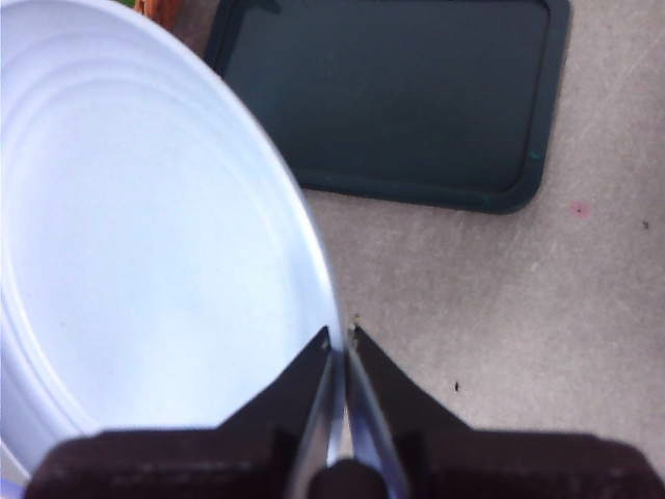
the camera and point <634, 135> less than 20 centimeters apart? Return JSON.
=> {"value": false}
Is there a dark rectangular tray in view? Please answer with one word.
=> Yes
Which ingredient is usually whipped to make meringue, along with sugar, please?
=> Egg whites
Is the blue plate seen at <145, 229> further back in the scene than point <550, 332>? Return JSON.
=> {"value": false}
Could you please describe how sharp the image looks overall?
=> Slightly soft and blurry
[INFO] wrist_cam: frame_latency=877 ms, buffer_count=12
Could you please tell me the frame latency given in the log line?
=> 877 ms
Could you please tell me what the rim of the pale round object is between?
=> The gripper's jaws
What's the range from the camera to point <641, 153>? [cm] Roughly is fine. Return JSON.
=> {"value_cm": 29}
